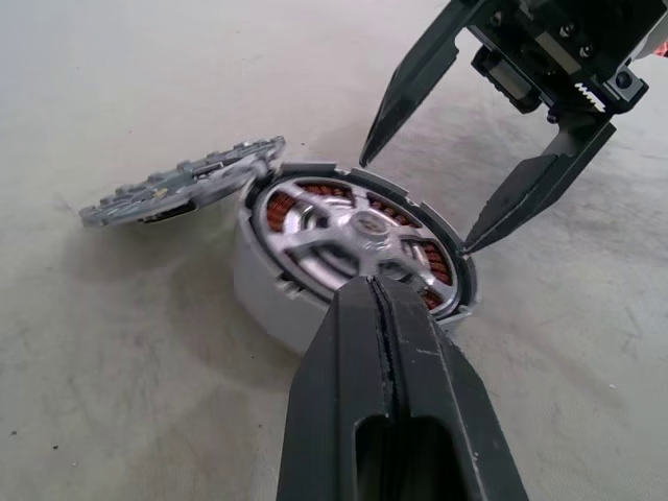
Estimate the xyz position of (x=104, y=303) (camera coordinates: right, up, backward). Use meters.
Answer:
(-0.084, -0.018, -0.149)

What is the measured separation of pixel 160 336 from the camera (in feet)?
0.470

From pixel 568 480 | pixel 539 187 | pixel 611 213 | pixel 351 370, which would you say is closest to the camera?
pixel 351 370

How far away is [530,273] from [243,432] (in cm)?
14.7

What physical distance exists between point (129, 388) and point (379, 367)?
0.329 ft

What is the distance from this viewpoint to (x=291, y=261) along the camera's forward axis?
5.20 inches

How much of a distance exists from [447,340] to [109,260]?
143 millimetres

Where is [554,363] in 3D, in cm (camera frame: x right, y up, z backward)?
(8.5, -4.3, -15.7)

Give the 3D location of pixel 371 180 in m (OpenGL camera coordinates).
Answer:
(0.016, 0.033, -0.184)

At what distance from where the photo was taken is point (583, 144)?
0.156 metres

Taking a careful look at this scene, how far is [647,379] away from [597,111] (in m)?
0.107

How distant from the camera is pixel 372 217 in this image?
16.1 cm

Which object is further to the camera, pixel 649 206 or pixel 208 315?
pixel 649 206

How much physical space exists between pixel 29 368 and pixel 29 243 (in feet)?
0.192

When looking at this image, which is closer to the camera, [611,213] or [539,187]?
[539,187]

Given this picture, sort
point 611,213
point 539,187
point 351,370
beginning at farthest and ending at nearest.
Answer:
point 611,213
point 539,187
point 351,370

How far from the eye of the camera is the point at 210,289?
0.525 feet

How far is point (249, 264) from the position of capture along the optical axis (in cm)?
13.3

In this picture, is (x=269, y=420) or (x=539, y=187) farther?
(x=539, y=187)

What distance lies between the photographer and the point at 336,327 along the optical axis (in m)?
0.071

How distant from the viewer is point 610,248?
8.71 inches

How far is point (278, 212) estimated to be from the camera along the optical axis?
15.0 centimetres

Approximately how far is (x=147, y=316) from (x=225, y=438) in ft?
0.178
